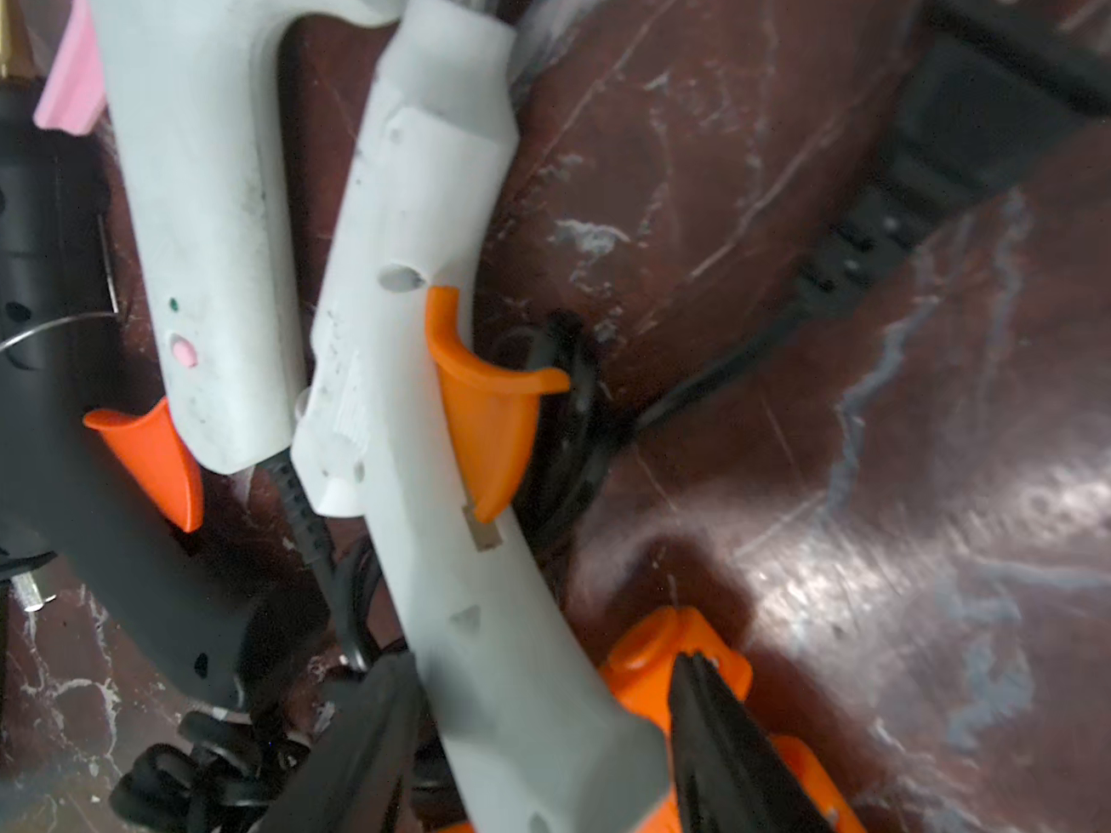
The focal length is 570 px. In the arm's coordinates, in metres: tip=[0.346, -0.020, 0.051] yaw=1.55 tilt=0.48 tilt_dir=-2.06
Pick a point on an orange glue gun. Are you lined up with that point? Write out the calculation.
Orange glue gun: at (657, 644)
Going straight down, the gripper lands at: (543, 686)
Gap right in the image ≈ 0.013 m
Gap up in the image ≈ -0.009 m (as if seen from straight overhead; perspective puts the point's pixel above the landing spot)
Image right, in the arm's axes = (cos(yaw), sin(yaw)) = (cos(1.55), sin(1.55)) = (0.021, 1.000)
Image up, in the arm's axes = (-sin(yaw), cos(yaw)) = (-1.000, 0.021)
Move = gap right × image right + gap up × image up = 0.013 × (0.021, 1.000) + (-0.009) × (-1.000, 0.021) = (0.009, 0.013) m
New position = tip + move = (0.346, -0.020) + (0.009, 0.013) = (0.355, -0.007) m
Length of the move = √(0.009² + 0.013²) = 0.016 m
Lined up (within 0.02 m)? 0.016 < 0.02, so yes
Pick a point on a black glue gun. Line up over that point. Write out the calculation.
Black glue gun: at (29, 350)
Going straight down, the gripper lands at: (543, 686)
Gap right in the image ≈ -0.168 m
Gap up in the image ≈ 0.033 m
Image right, in the arm's axes = (cos(yaw), sin(yaw)) = (cos(1.55), sin(1.55)) = (0.021, 1.000)
Image up, in the arm's axes = (-sin(yaw), cos(yaw)) = (-1.000, 0.021)
Move = gap right × image right + gap up × image up = -0.168 × (0.021, 1.000) + 0.033 × (-1.000, 0.021) = (-0.037, -0.167) m
New position = tip + move = (0.346, -0.020) + (-0.037, -0.167) = (0.309, -0.187) m
Length of the move = √((-0.037)² + (-0.167)²) = 0.171 m
Lined up before moving (within 0.02 m)? 0.171 ≥ 0.02, so no
